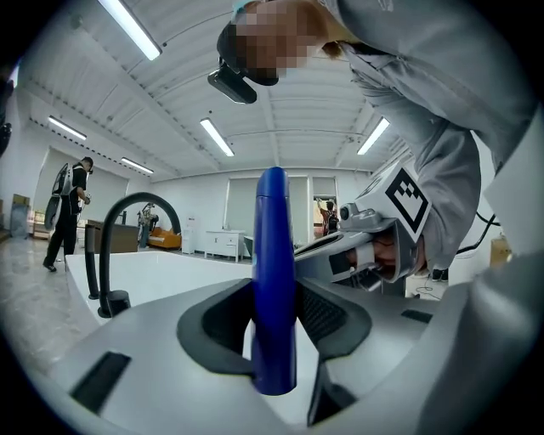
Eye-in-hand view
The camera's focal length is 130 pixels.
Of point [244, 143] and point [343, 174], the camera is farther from point [343, 174].
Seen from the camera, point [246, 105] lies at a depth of 1.8 m.
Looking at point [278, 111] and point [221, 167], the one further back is point [221, 167].
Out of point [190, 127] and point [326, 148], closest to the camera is point [190, 127].
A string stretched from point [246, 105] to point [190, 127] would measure 1.4 m.
